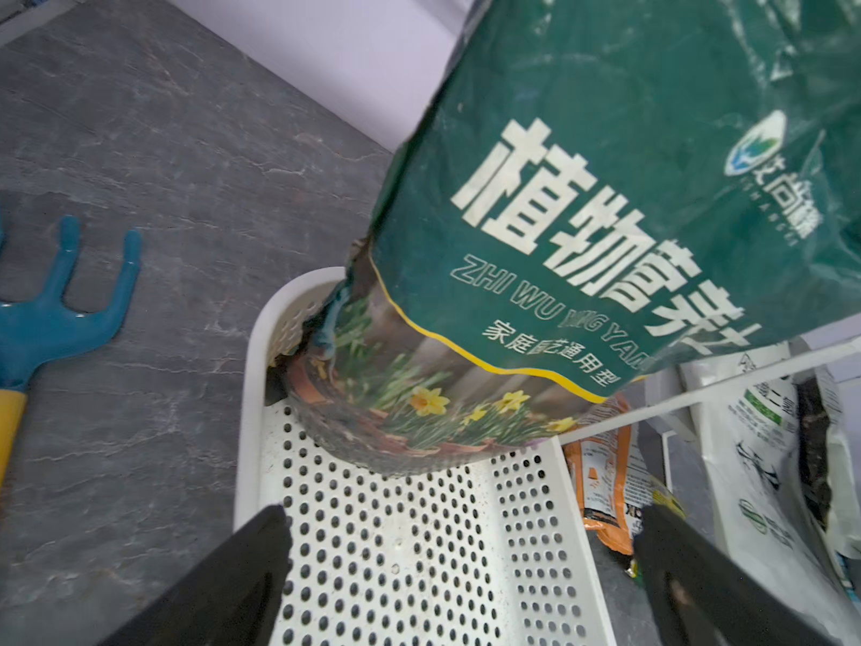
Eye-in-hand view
What lateral and vertical jog brings the TCP onto the line toward the white basket at <453, 555>, in cm?
Answer:
left: 0.5 and down: 21.6
how much further does the gripper need to advance to be level with the white basket at <453, 555>
Answer in cm. Leave out the unit.
Answer:
12.6
